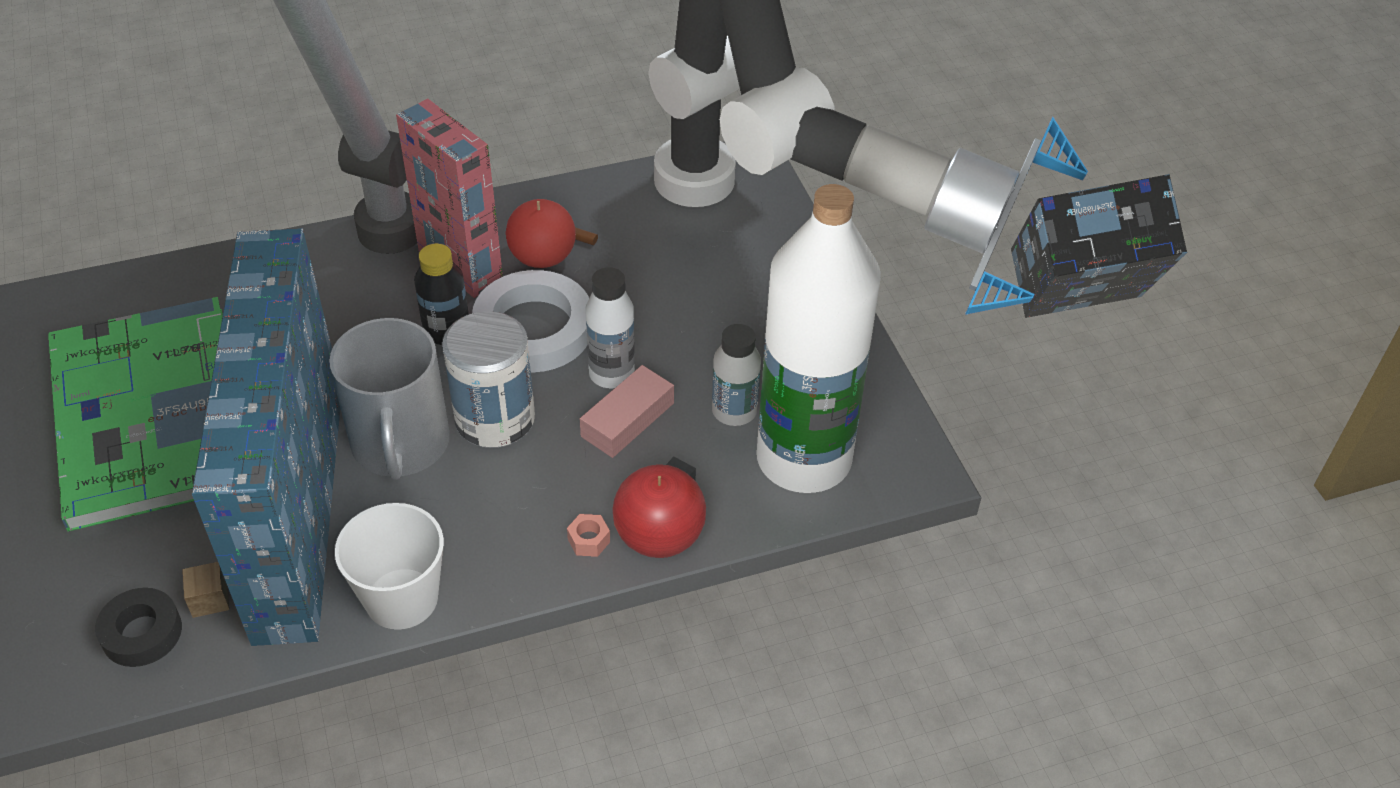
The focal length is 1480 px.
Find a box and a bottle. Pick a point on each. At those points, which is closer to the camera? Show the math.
Box: at (451, 191), depth ≈ 139.0 cm
Bottle: at (817, 347), depth ≈ 118.6 cm
Compare the depths: 118.6 < 139.0
Closer to the camera: bottle
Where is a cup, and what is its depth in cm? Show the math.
Pixel: (392, 561)
Edges: (389, 504), (389, 627)
Size in pixels = 627 − 504 = 123 px
Real size ≈ 10.0 cm
Distance from the camera = focal length × real size / size in pixels = 1480 × 10.0 / 123 = 120.3 cm
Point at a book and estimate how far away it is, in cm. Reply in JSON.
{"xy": [131, 410], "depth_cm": 135.3}
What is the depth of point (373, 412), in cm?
126.6
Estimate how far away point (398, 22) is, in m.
2.945
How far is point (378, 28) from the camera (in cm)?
293.0
